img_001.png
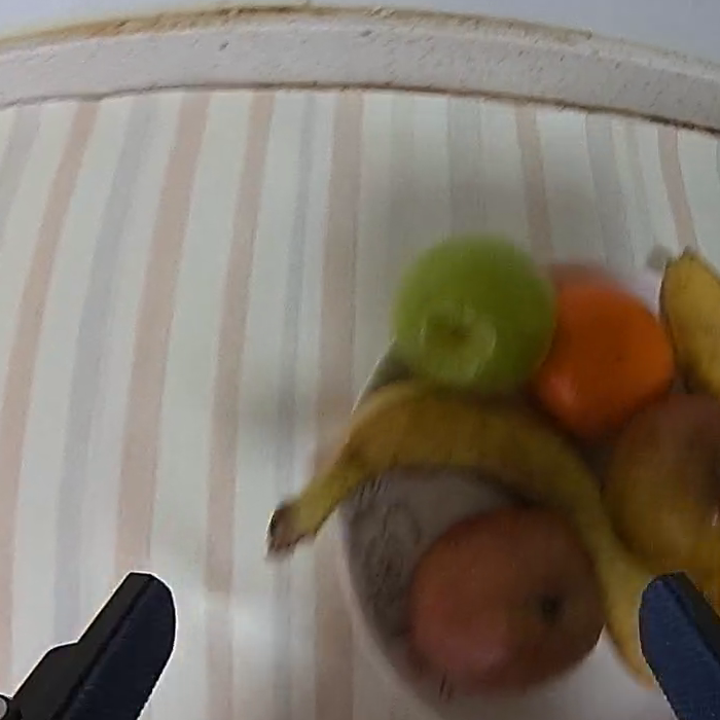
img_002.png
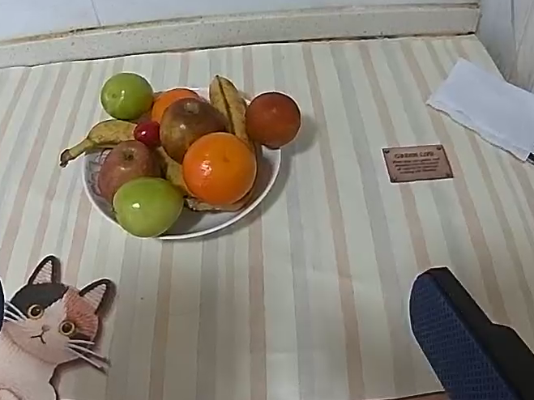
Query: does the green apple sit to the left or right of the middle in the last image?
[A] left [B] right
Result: [A] left
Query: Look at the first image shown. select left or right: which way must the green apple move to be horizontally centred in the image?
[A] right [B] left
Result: [B] left
